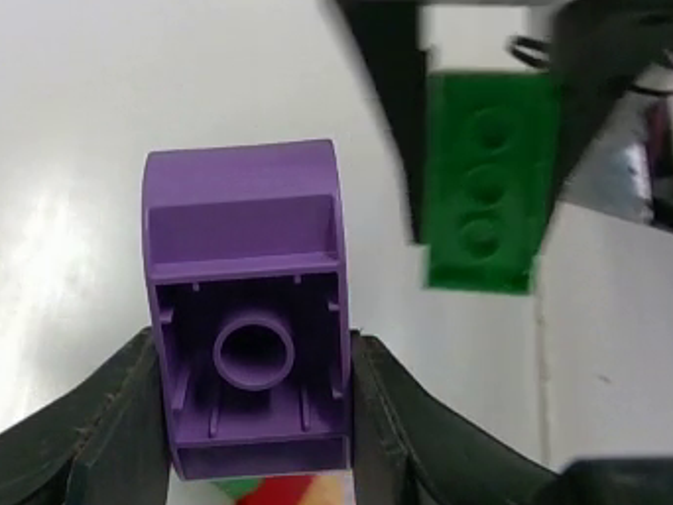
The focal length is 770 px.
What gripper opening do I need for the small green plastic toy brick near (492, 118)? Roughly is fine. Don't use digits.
three centimetres

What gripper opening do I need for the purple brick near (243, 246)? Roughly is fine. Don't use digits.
three centimetres

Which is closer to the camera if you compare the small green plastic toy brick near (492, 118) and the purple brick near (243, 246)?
the purple brick

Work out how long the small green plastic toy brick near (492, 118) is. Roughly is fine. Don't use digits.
six centimetres

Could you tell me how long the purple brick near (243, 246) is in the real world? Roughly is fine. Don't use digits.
six centimetres

